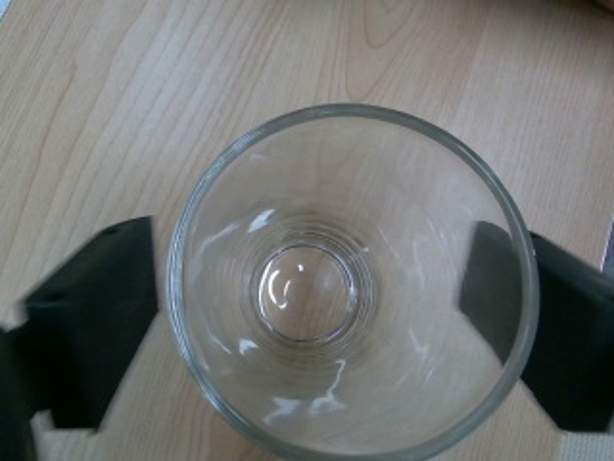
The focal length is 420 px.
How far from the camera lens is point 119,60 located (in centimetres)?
18.9

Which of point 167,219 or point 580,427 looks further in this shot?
point 167,219

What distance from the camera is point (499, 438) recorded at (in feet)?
0.58

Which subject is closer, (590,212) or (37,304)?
(37,304)

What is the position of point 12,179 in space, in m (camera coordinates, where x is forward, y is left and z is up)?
(0.176, 0.132, 0.023)

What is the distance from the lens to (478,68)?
0.20 m

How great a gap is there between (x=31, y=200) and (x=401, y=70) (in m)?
0.18

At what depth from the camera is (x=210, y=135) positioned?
18.7cm

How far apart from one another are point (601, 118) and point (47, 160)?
0.838 ft

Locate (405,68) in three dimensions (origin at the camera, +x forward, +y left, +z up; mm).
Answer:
(199, -46, 76)

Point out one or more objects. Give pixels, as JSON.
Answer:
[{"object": "glass", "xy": [348, 279]}]

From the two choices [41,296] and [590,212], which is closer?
[41,296]

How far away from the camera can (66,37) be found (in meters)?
0.19

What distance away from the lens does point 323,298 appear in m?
0.18

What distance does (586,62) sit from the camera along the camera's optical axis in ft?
0.68

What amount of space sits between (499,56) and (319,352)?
0.528 ft

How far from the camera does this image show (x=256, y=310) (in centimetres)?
17.2
